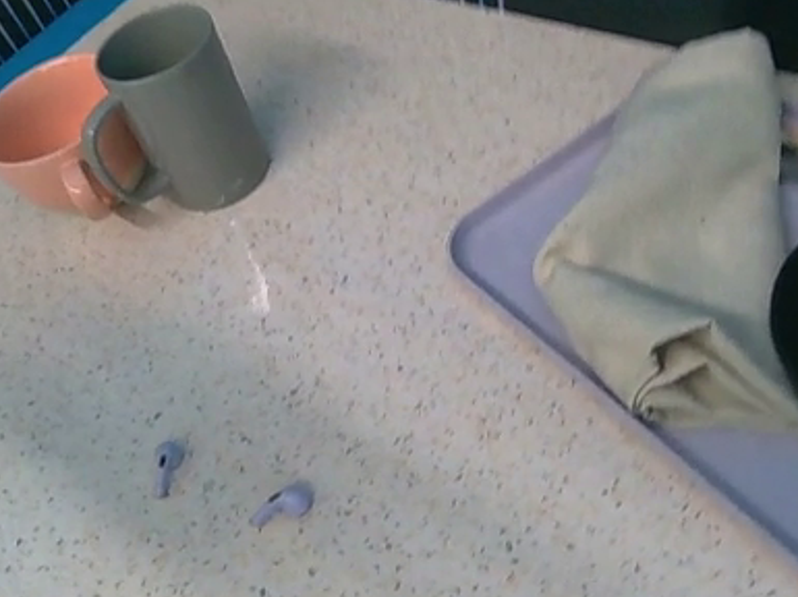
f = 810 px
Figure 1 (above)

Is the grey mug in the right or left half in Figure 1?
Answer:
left
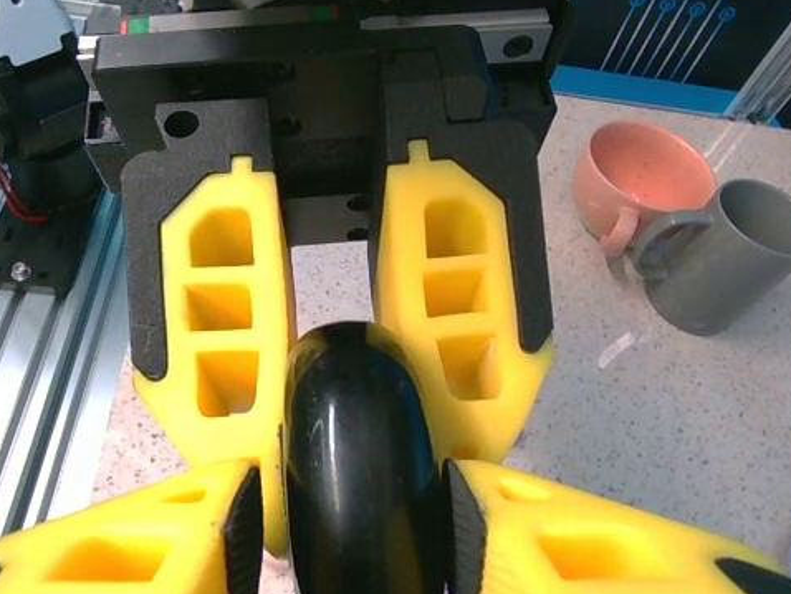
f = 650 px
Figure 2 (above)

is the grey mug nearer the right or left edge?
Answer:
right
